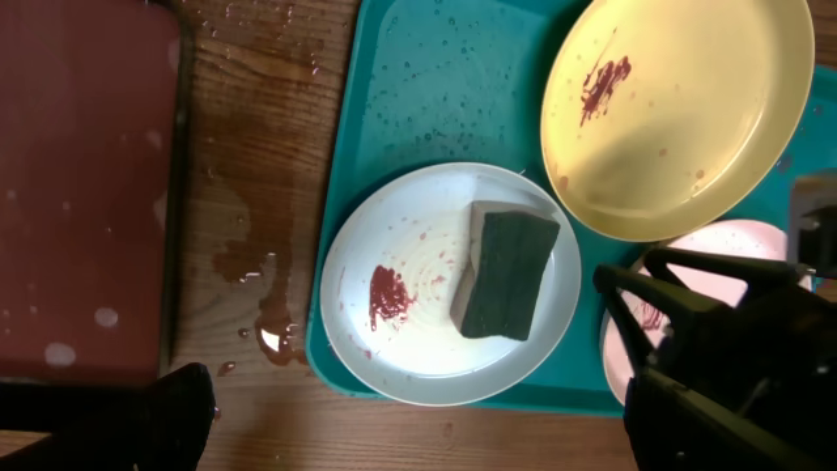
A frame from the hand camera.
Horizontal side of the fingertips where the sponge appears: right
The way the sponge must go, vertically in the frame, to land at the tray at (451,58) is up.
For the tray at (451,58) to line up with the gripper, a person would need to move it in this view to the left.
